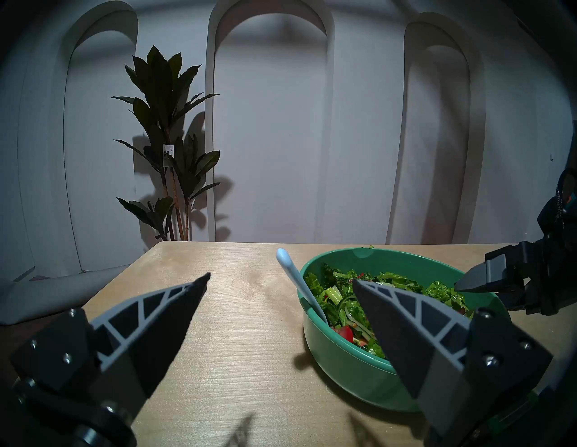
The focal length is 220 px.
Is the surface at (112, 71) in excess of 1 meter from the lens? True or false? True.
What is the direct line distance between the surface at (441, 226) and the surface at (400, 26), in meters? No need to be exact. 1.6 meters.
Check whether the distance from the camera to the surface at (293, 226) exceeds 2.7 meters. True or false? False.
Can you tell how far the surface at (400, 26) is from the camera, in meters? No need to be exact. 1.2 meters.
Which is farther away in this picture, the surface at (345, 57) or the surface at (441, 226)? The surface at (441, 226).
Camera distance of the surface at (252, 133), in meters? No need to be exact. 1.5 meters.
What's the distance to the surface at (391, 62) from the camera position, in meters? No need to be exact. 1.3 meters.
